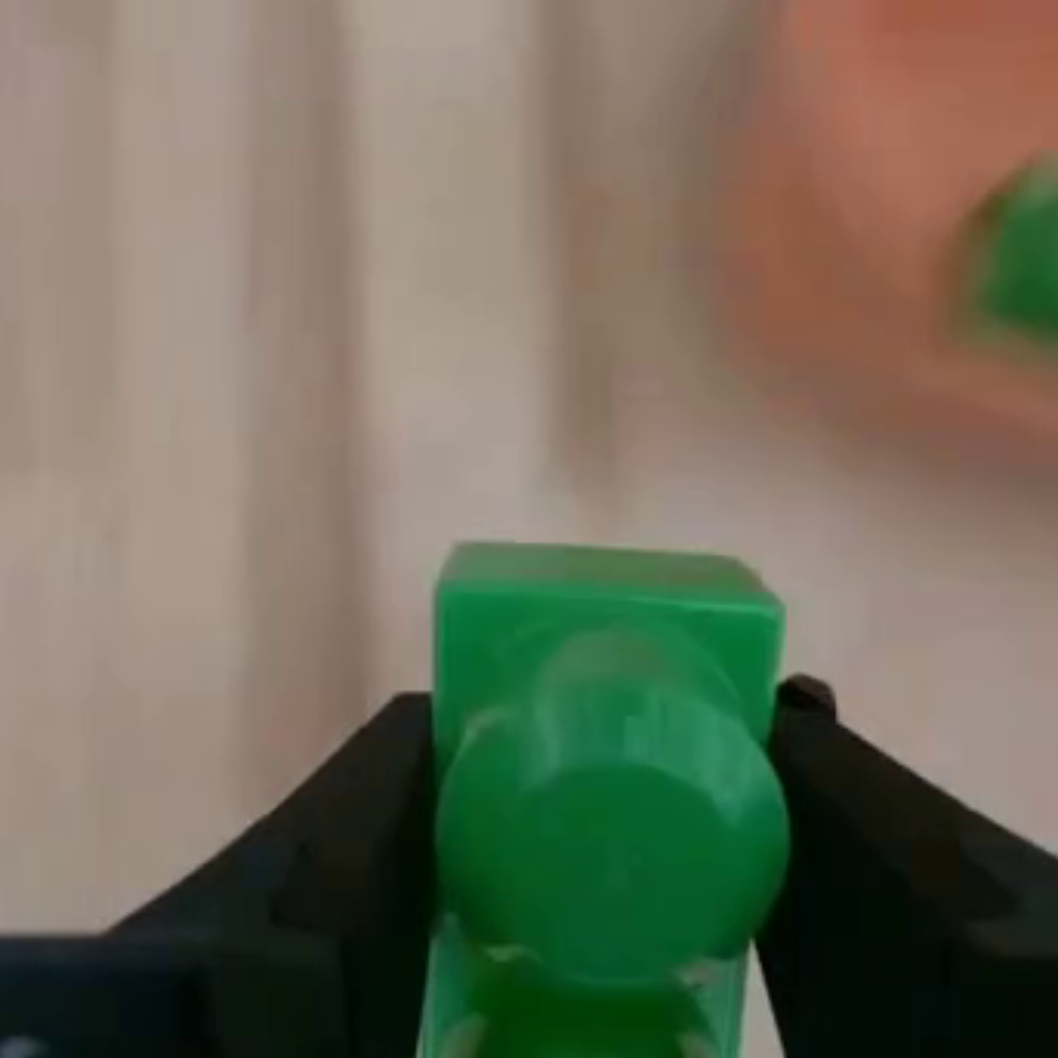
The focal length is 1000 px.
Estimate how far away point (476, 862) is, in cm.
7.3
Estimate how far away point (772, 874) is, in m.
0.073
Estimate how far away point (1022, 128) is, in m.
0.192
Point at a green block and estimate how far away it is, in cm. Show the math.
Location: (596, 757)
Edge pixels: (435, 824), (786, 840)
Span in the image = sqrt((786 - 435)^2 + (840 - 824)^2) = 351 px
Actual span: about 2.6 cm
Distance = focal length * actual span / span in the image = 1000 * 2.6 / 351 = 7.4 cm
